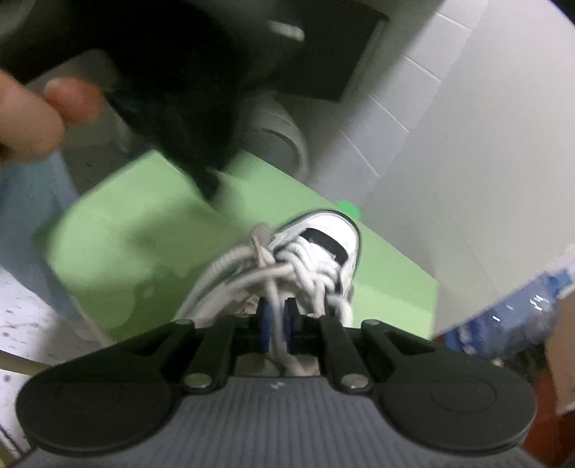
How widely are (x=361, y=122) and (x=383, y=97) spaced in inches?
2.74

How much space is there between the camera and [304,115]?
588mm

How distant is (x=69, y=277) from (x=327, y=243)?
0.256 m

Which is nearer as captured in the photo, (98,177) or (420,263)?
(420,263)

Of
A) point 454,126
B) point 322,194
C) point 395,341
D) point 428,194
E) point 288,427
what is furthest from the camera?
point 322,194

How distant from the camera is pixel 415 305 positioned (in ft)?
1.037

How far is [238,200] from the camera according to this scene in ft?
1.086

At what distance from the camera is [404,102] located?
0.352 m

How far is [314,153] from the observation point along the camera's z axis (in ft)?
1.933

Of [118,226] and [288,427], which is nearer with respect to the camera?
[288,427]

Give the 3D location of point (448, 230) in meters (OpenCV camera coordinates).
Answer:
(0.250, -0.013, 0.331)

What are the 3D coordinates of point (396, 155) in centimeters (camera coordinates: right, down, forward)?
(19.8, -13.9, 39.4)

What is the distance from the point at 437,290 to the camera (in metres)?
0.358

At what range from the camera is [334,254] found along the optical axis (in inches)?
8.20

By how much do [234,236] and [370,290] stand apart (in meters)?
0.175

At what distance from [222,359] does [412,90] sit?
1.444 feet

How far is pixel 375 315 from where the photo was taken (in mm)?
291

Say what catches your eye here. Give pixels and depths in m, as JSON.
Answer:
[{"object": "white sneaker", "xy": [323, 252], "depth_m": 0.202}, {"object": "large white wall", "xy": [449, 144], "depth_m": 0.302}]
